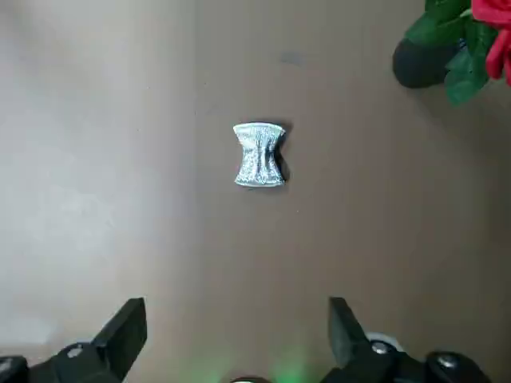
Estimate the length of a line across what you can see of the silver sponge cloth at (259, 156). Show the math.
Physical size ≈ 11.9 cm
Endpoints: (259, 123), (259, 187)
Apparent size = 187 - 123 = 64 px
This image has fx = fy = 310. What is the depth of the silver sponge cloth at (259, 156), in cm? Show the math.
Depth = focal length × physical size / apparent size = 310 × 11.9 / 64 = 57.6 cm
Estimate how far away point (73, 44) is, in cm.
56.6
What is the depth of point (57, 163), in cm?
61.1
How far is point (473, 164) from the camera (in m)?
0.591
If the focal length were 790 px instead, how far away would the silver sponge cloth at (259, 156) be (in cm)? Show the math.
Depth = focal length × physical size / apparent size = 790 × 11.9 / 64 = 146.9 cm
